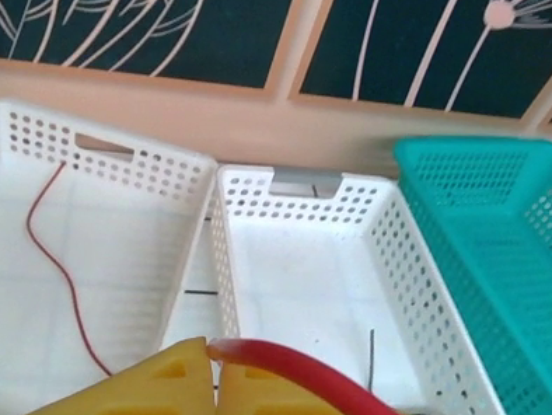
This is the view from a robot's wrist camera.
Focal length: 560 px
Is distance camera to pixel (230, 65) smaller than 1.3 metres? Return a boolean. true
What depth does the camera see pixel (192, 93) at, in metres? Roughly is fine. about 0.63 metres
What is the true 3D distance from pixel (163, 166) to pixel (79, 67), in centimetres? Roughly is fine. about 14 centimetres
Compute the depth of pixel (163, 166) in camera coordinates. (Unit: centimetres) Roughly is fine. about 59 centimetres
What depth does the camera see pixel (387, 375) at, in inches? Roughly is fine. about 22 inches
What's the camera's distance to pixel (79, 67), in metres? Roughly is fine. about 0.58 metres
